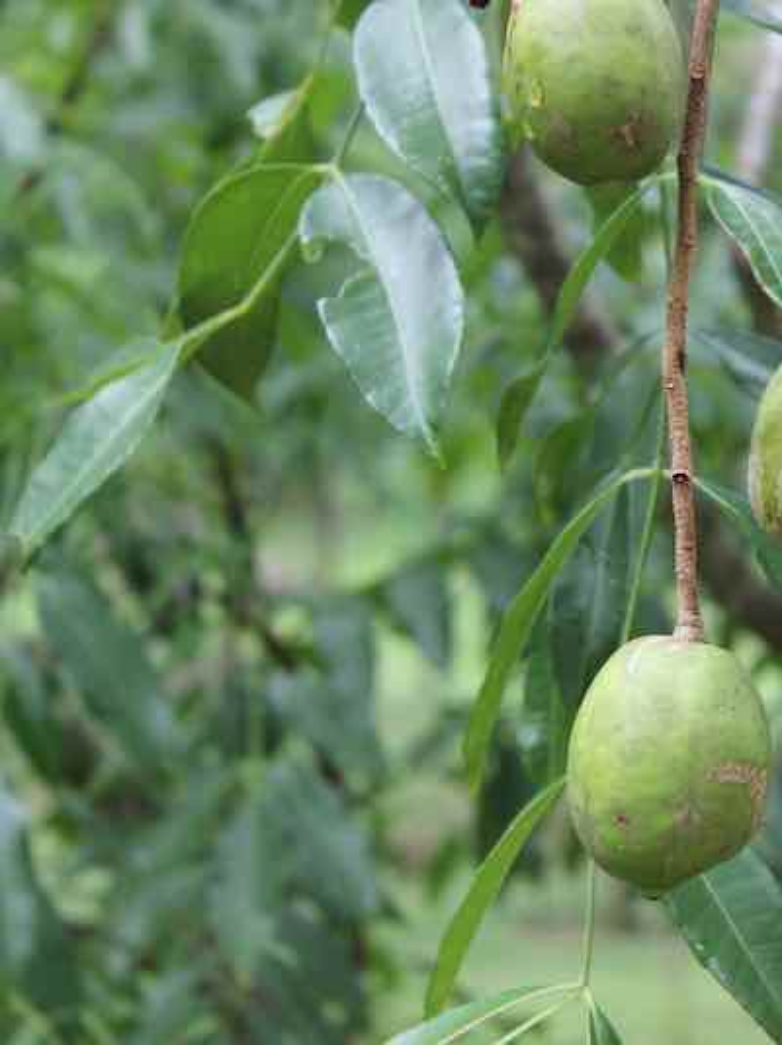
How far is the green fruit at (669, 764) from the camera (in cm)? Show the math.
Endpoints: (664, 634), (664, 892)
True size ≈ 6.9 cm
Size in pixels = 892 - 634 = 258 px
Focal length ≈ 3900 px
Distance = focal length · true size / size in pixels = 3900 · 6.9 / 258 = 104.3 cm
